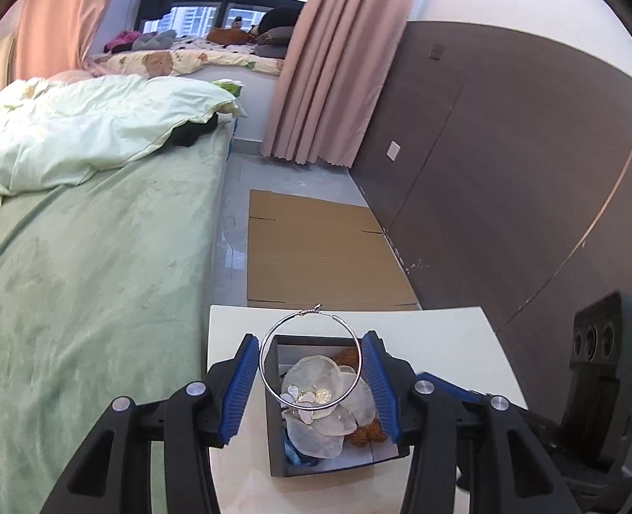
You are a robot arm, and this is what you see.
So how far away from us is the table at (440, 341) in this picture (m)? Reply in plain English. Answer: About 0.340 m from the camera.
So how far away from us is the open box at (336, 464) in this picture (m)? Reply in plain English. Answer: About 0.182 m from the camera.
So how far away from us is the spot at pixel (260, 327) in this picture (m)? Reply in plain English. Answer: About 0.278 m from the camera.
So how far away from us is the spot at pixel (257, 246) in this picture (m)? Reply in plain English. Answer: About 1.036 m from the camera.
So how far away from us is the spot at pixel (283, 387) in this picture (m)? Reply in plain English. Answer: About 0.218 m from the camera.
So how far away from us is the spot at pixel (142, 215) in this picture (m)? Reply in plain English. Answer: About 0.349 m from the camera.
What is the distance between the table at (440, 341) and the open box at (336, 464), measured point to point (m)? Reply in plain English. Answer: They're about 0.235 m apart.
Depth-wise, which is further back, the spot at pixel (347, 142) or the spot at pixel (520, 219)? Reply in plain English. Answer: The spot at pixel (347, 142) is the more distant one.
